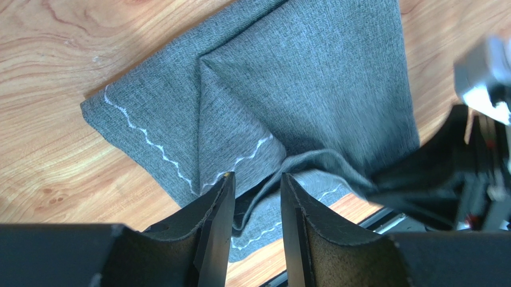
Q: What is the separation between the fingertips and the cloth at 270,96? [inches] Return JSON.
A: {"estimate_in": 3.7}
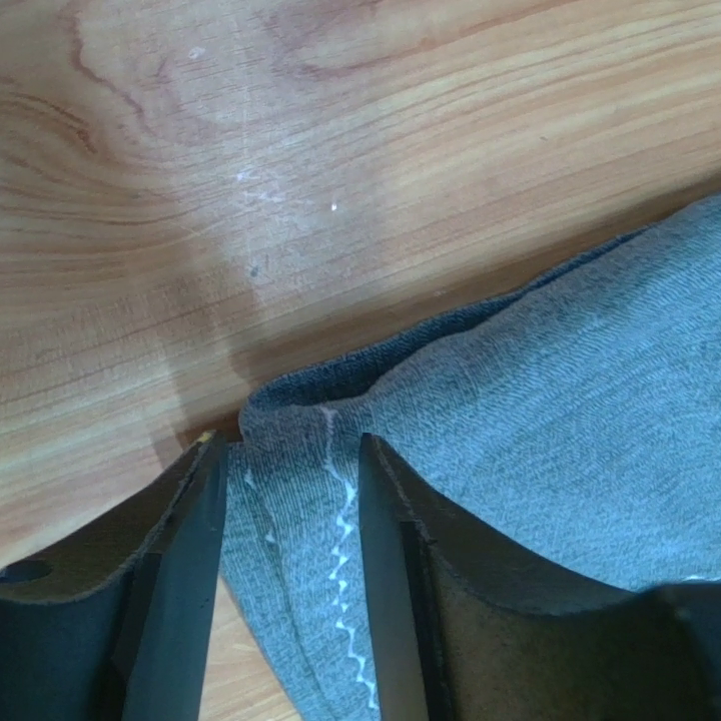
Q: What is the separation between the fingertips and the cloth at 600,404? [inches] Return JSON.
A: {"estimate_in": 5.3}
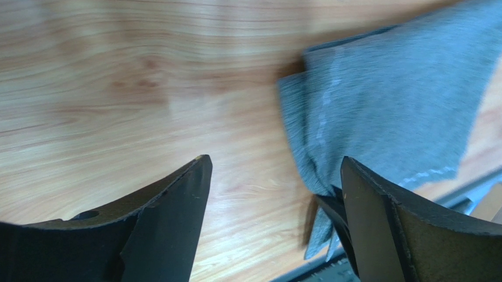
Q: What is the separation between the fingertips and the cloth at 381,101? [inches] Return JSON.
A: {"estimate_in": 6.1}
